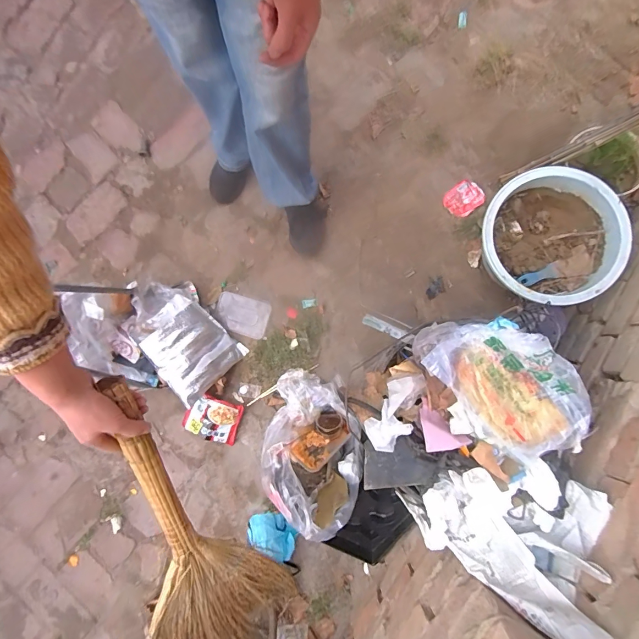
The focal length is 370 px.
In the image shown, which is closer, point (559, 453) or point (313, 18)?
point (313, 18)

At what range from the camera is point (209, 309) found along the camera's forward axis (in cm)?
109.3

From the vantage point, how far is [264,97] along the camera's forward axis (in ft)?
2.210

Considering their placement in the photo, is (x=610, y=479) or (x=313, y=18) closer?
(x=313, y=18)

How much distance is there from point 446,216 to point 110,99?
3.590 ft

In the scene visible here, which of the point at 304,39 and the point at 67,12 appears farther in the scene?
the point at 67,12

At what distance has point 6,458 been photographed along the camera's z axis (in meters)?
1.057

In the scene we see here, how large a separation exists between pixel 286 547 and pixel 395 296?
722 millimetres

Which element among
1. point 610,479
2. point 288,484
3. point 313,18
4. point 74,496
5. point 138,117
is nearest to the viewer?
point 313,18

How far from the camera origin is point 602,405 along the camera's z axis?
0.744 m

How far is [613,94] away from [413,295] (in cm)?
77.2

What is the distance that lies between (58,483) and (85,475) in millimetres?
77

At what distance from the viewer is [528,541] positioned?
1.997ft

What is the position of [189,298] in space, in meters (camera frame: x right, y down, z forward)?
(-0.376, -0.061, 1.082)

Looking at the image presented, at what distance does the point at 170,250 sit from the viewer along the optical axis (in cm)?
112.8

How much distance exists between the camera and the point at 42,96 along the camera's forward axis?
3.851 feet

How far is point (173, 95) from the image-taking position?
1.139 metres

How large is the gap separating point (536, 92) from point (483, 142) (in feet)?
0.654

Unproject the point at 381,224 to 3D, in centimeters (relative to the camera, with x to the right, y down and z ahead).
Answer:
(18.6, -28.8, 112.7)

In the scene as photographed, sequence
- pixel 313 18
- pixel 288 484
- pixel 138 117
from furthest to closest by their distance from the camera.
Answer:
pixel 138 117, pixel 288 484, pixel 313 18

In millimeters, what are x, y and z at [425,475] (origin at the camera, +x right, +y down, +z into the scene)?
(180, 264, 633)

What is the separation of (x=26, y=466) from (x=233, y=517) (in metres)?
0.607

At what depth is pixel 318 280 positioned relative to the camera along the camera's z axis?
111.1cm
